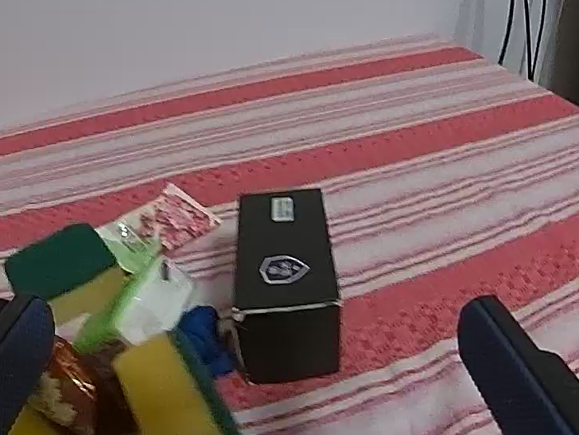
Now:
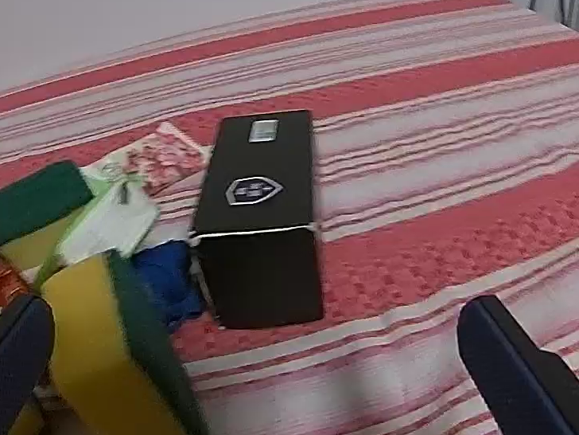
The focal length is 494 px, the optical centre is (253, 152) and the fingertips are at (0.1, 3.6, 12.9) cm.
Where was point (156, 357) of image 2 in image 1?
[214, 411]
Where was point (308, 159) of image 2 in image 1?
[327, 240]
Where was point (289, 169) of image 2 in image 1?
[313, 250]
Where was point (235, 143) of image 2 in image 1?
[258, 221]
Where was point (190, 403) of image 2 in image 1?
out of view
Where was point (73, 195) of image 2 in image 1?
[97, 260]
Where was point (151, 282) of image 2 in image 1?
[194, 347]
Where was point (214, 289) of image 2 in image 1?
[246, 352]
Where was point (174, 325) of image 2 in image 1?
[213, 382]
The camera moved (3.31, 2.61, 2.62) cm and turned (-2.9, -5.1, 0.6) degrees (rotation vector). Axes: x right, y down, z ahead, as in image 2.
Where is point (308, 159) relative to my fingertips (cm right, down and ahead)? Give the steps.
Match in image 1: (327, 240)
Lens distortion: small
With the camera's turn undone = (327, 240) rotated by (2.9, 5.1, -0.6) degrees = (373, 215)
Parallax in x = 373 - 308 = 65 px
Pixels from centre = 373 - 253 = 120 px
Depth = (focal length * move right - pixels from centre * move ahead) / parallax = (494 * 3.31 - 120 * 2.62) / 65 = (1635.14 - 314.4) / 65 = 1320.74 / 65 = 20.3 cm
Right of the camera = (x - centre x) * depth / focal length = (308 - 253) * 20.3 / 494 = 2.3 cm
Down from the camera = (y - centre y) * depth / focal length = (159 - 152) * 20.3 / 494 = 0.3 cm
From the fingertips = (right, down, depth) - fingertips = (2.3, 0.3, 20.3) - (0.1, 3.6, 12.9) = (2.2, -3.3, 7.4) cm
Would the fingertips close on that exact spot? no
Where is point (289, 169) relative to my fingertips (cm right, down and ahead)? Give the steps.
Match in image 1: (313, 250)
Lens distortion: small
With the camera's turn undone = (313, 250) rotated by (2.9, 5.1, -0.6) degrees = (358, 225)
Parallax in x = 358 - 289 = 69 px
Pixels from centre = 358 - 253 = 105 px
Depth = (focal length * move right - pixels from centre * move ahead) / parallax = (494 * 3.31 - 105 * 2.62) / 69 = (1635.14 - 275.1) / 69 = 1360.04 / 69 = 19.7 cm
Right of the camera = (x - centre x) * depth / focal length = (289 - 253) * 19.7 / 494 = 1.4 cm
Down from the camera = (y - centre y) * depth / focal length = (169 - 152) * 19.7 / 494 = 0.7 cm
From the fingertips = (right, down, depth) - fingertips = (1.4, 0.7, 19.7) - (0.1, 3.6, 12.9) = (1.3, -2.9, 6.8) cm
Would the fingertips close on that exact spot? no
